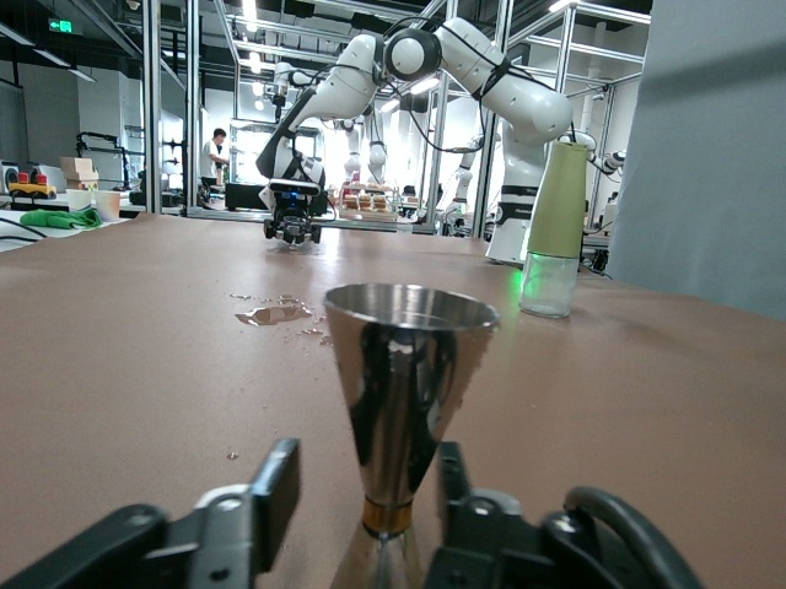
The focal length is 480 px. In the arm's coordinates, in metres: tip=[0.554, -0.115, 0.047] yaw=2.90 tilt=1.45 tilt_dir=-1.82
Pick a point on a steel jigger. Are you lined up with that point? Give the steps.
Steel jigger: at (408, 356)
Going straight down, the gripper lands at: (364, 526)
Gap right in the picture ≈ 0.010 m
Gap up in the picture ≈ -0.027 m, ignoring height (the point only appears above the landing spot because of the viewpoint)
Picture right, in the arm's axes = (cos(yaw), sin(yaw)) = (cos(2.90), sin(2.90)) = (-0.971, 0.239)
Picture up, in the arm's axes = (-sin(yaw), cos(yaw)) = (-0.239, -0.971)
Move = gap right × picture right + gap up × picture up = 0.010 × (-0.971, 0.239) + (-0.027) × (-0.239, -0.971) = (-0.003, 0.029) m
Goal = tip + move = (0.554, -0.115) + (-0.003, 0.029) = (0.551, -0.086) m
Length of the move = √((-0.003)² + 0.029²) = 0.029 m
Lined up (within 0.02 m)? 0.029 ≥ 0.02, so no
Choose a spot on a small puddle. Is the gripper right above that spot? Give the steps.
Small puddle: at (276, 313)
Going straight down, the gripper lands at: (364, 526)
Gap right in the picture ≈ -0.125 m
Gap up in the picture ≈ 0.387 m
Picture right, in the arm's axes = (cos(yaw), sin(yaw)) = (cos(2.90), sin(2.90)) = (-0.971, 0.239)
Picture up, in the arm's axes = (-sin(yaw), cos(yaw)) = (-0.239, -0.971)
Move = gap right × picture right + gap up × picture up = -0.125 × (-0.971, 0.239) + 0.387 × (-0.239, -0.971) = (0.029, -0.406) m
Goal = tip + move = (0.554, -0.115) + (0.029, -0.406) = (0.583, -0.521) m
Length of the move = √(0.029² + (-0.406)²) = 0.407 m
Lined up (within 0.02 m)? 0.407 ≥ 0.02, so no
